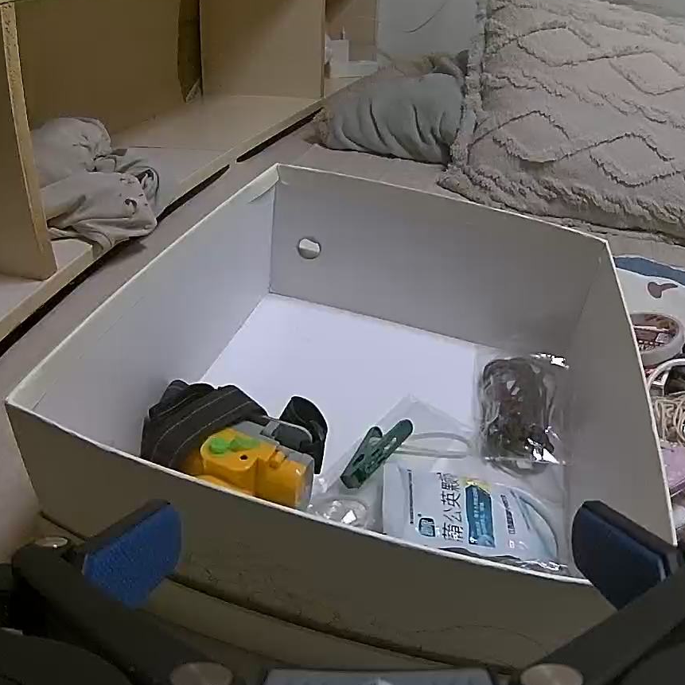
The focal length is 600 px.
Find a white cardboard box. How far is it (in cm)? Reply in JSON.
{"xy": [186, 311], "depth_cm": 35.2}
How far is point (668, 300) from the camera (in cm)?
54.9
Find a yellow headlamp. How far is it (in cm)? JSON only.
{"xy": [250, 462], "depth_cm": 27.9}
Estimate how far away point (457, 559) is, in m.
0.177
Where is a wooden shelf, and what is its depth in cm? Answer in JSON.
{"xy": [99, 48], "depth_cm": 71.6}
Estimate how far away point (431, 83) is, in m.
0.833
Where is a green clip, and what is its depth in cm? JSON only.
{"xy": [377, 442], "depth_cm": 34.4}
